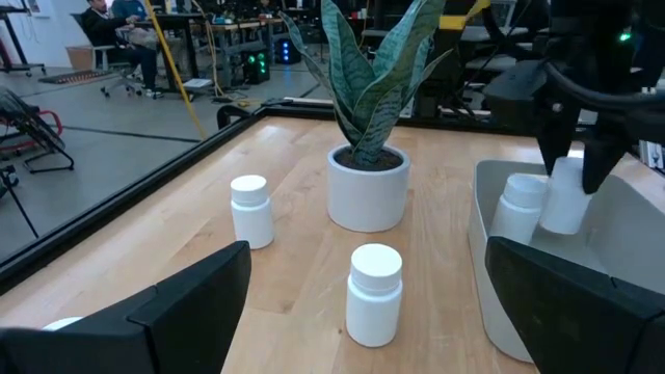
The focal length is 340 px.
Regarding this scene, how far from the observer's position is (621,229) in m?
0.32

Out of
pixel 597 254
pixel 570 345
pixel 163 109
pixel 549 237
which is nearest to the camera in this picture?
pixel 570 345

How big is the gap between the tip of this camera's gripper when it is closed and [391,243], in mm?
268

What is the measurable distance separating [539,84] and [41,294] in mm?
456

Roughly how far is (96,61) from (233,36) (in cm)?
175.5

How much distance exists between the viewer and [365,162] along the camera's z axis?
0.38 meters

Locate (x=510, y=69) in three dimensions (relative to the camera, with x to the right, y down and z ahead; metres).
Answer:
(0.146, -0.101, 0.277)

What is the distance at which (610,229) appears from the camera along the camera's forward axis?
0.33m

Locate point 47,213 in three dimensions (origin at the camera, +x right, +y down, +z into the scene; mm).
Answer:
(-1628, 131, 1879)

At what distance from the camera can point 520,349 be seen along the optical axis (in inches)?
9.53

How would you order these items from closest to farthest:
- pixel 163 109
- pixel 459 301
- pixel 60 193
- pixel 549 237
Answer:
pixel 459 301, pixel 549 237, pixel 60 193, pixel 163 109

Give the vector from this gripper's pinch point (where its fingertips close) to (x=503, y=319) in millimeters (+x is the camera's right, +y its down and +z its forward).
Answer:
(114, 76, 136)

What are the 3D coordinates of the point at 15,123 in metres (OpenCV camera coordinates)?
(-2.218, -0.466, 2.306)

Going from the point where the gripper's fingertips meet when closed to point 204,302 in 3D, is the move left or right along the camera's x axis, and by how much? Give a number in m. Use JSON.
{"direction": "left", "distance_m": 0.040}

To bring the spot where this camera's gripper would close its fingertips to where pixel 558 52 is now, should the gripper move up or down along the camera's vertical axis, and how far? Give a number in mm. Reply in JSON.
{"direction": "up", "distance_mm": 124}

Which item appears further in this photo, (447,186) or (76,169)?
(76,169)

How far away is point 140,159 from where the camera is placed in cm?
254.2

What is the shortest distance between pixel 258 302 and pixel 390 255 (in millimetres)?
131

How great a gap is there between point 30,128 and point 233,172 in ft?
8.98

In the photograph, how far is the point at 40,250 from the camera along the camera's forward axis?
329 millimetres

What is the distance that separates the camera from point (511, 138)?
2.206 feet

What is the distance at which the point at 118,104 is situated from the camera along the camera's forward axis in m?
3.81

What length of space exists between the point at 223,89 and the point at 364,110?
4.71 metres

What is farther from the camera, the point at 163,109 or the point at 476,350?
the point at 163,109

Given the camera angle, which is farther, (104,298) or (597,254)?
(597,254)

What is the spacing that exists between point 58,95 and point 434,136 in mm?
5018

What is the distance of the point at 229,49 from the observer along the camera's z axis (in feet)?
14.88
